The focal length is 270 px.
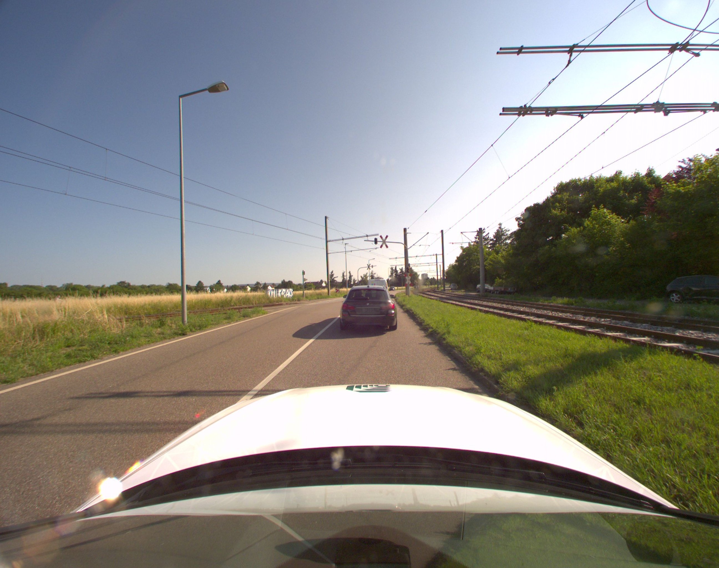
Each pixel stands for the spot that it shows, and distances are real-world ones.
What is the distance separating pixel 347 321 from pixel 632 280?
2263 cm

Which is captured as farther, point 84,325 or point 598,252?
point 598,252

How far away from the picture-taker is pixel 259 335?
319 inches

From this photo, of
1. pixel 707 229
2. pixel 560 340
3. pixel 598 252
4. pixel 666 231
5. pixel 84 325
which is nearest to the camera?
pixel 560 340

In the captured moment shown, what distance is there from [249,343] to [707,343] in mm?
10014

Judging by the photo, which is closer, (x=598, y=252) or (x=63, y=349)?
(x=63, y=349)

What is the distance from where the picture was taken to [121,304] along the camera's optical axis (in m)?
15.3

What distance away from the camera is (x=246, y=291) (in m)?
24.4

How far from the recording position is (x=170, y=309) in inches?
677

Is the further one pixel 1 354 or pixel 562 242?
pixel 562 242

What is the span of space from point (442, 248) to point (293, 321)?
48568 millimetres

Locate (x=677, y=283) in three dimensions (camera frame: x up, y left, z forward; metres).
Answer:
(-0.03, -16.58, 14.25)

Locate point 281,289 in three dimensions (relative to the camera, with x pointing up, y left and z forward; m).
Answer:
(-0.77, 9.07, 29.42)

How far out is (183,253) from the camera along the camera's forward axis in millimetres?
9500

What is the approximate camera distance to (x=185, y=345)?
6.79m

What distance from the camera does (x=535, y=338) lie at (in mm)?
5161

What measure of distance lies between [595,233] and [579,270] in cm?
351

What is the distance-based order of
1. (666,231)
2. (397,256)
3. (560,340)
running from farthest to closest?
(397,256) → (666,231) → (560,340)

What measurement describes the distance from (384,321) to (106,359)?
644cm

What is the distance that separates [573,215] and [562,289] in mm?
7648

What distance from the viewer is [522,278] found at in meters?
31.3

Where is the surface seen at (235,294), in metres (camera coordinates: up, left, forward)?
(-1.10, 11.51, 24.02)

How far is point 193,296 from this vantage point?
18649 mm
